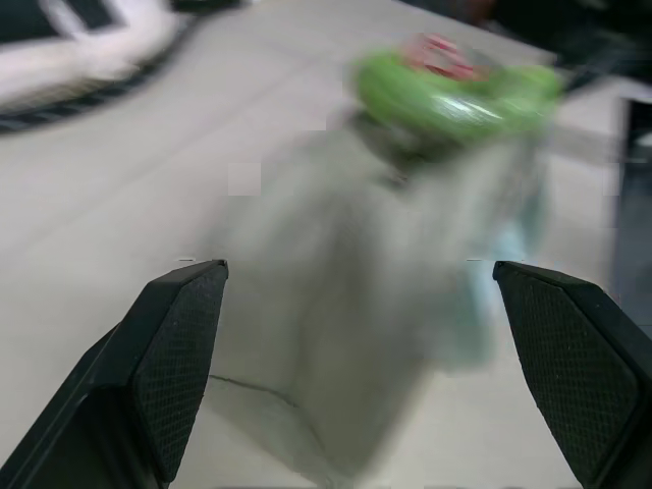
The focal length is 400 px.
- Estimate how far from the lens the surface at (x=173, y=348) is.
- 0.069m
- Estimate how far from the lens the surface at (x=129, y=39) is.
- 0.403m
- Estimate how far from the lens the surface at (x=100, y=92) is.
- 0.381m
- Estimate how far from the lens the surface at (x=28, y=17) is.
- 0.337m
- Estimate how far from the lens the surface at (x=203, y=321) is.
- 0.085m
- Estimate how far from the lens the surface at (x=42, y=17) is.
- 0.343m
